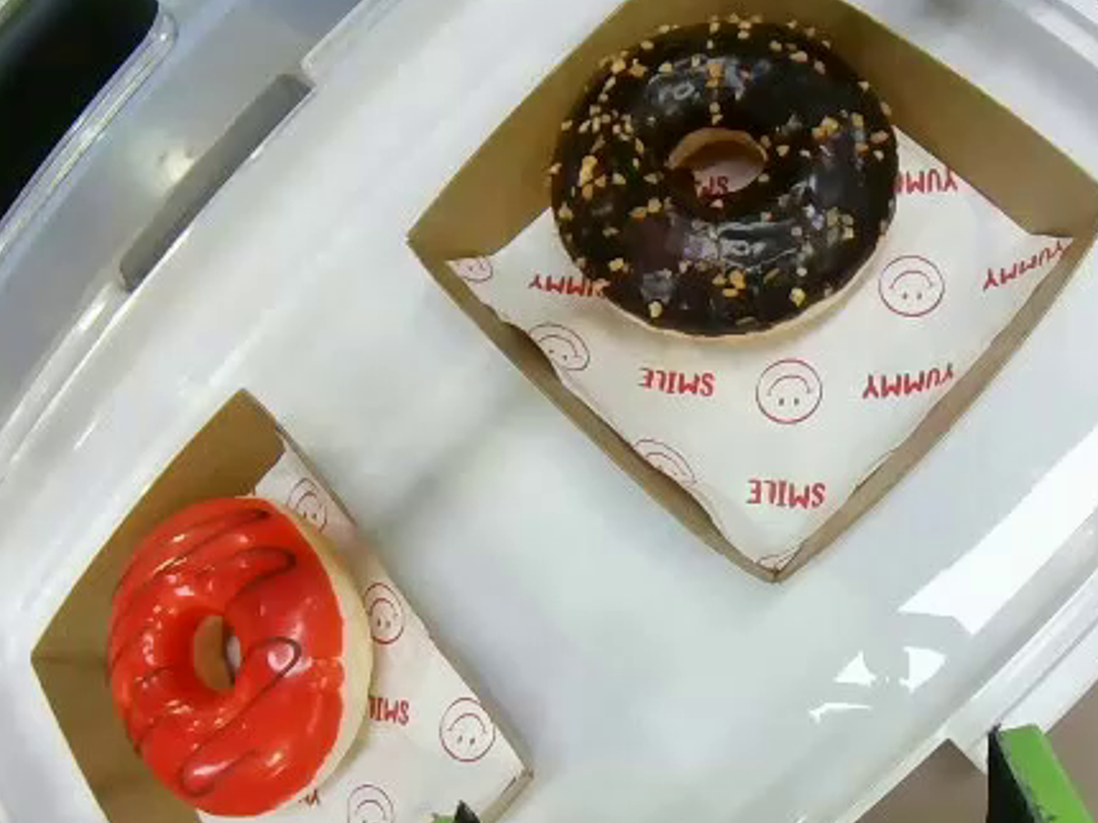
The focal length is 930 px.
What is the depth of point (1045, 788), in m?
0.115
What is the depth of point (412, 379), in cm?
27.4
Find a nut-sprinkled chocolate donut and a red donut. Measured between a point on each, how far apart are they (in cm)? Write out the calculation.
Nut-sprinkled chocolate donut: at (708, 267), depth ≈ 22.4 cm
Red donut: at (248, 747), depth ≈ 24.0 cm
Offset in the image plane ≈ 18.1 cm
Depth offset = 24.0 − 22.4 = 1.6 cm
Distance = √(offset in the image plane² + depth offset²) = √(18.1² + 1.6²) = 18.2 cm
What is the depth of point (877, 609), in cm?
23.5
